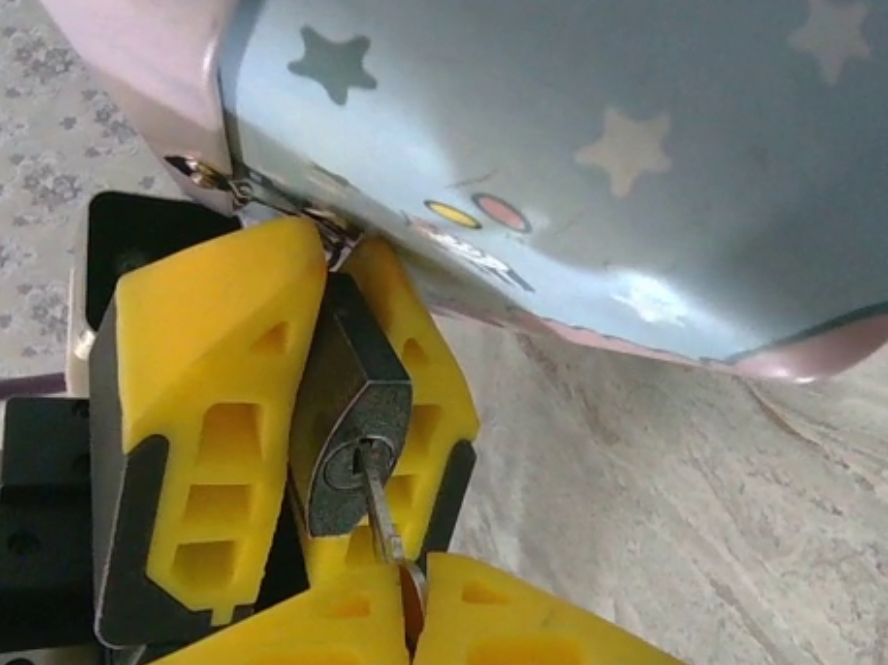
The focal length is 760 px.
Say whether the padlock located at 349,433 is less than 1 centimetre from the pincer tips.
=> no
